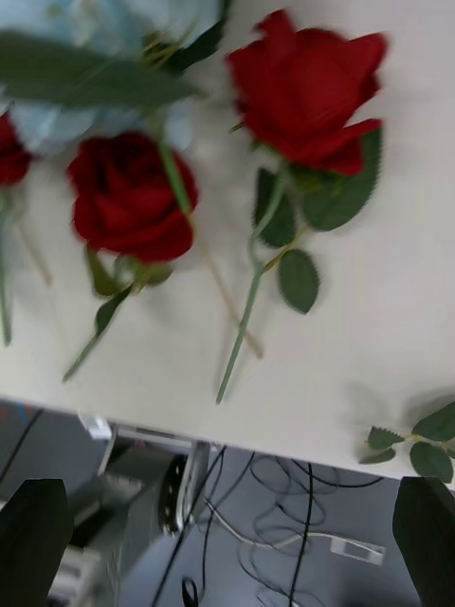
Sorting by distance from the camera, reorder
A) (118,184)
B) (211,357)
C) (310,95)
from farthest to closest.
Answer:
(211,357) → (118,184) → (310,95)

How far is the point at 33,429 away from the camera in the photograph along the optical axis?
187.7cm

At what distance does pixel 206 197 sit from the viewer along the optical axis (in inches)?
11.30

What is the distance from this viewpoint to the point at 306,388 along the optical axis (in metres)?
0.35

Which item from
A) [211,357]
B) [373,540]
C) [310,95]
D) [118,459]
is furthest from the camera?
[373,540]

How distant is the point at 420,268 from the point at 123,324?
27.0 cm

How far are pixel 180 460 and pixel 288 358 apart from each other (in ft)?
1.47

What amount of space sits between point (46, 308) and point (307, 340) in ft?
0.90

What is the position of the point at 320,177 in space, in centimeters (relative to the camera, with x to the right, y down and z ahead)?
(6.3, -8.2, 23.9)

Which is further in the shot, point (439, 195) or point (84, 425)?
point (84, 425)

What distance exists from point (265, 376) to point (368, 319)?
110mm

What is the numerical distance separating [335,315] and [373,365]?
0.190ft

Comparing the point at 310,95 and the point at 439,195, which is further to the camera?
the point at 439,195

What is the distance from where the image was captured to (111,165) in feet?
0.77

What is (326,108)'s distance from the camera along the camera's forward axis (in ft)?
0.59

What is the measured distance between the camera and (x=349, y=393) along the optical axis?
0.34 metres

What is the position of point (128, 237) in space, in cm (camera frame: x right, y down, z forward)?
(-6.4, -4.6, 25.4)

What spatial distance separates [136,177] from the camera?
9.45 inches

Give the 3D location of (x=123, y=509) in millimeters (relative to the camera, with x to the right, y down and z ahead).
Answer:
(-142, 295, 532)

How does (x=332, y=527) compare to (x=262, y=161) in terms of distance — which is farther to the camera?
(x=332, y=527)

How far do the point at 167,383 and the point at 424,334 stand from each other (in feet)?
0.82

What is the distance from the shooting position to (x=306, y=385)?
1.137ft

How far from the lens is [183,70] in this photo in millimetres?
247
